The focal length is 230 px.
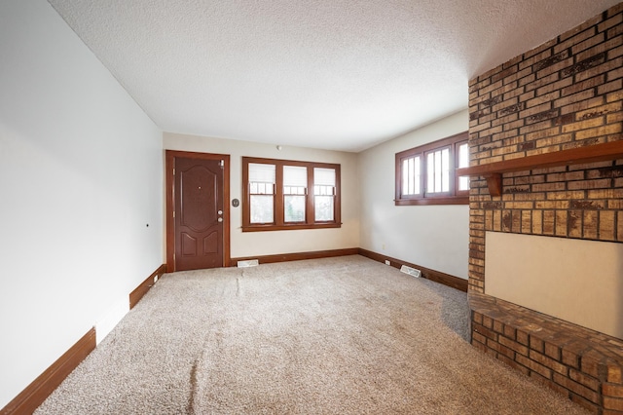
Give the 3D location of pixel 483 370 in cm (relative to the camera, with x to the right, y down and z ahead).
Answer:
(131, 124, 177)

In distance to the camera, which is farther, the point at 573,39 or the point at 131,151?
the point at 131,151

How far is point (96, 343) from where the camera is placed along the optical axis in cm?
212

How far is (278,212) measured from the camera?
532 cm

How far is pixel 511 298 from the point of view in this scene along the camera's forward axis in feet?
7.23

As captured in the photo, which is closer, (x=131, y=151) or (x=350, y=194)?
(x=131, y=151)

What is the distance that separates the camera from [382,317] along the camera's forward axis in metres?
2.65

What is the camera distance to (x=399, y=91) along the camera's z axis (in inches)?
114

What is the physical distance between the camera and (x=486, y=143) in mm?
2445

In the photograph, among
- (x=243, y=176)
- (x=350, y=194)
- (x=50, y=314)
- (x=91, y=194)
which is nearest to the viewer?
(x=50, y=314)

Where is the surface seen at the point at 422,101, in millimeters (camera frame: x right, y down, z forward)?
(1524, -1444, 3188)

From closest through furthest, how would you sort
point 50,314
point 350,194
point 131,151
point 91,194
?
point 50,314 < point 91,194 < point 131,151 < point 350,194

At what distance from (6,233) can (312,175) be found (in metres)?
4.78

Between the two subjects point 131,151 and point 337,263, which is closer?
point 131,151

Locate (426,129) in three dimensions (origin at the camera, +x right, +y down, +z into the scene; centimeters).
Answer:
(202, -137, 409)

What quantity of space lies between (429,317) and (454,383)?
1048 millimetres

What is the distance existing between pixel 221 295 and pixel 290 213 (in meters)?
2.58

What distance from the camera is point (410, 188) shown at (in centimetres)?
451

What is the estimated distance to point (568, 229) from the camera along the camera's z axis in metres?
1.85

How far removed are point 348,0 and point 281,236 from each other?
14.4ft

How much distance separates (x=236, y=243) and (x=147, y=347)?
2.90 m

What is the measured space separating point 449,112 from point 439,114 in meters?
0.13

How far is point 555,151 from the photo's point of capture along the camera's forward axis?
5.95ft
